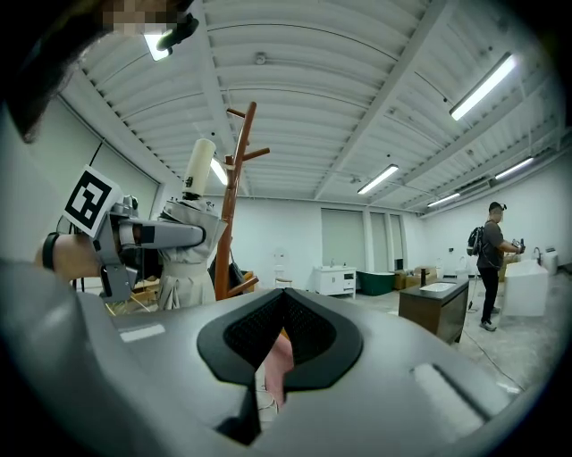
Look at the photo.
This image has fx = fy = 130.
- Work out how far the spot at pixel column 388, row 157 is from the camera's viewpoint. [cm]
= 201
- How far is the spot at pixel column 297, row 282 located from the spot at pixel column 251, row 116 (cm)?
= 333
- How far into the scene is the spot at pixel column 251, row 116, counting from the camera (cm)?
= 41
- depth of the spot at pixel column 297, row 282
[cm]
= 314
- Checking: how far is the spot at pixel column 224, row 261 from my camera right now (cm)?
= 30
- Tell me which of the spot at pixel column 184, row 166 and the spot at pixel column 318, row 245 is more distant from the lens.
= spot at pixel column 318, row 245
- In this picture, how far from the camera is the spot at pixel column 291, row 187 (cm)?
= 345
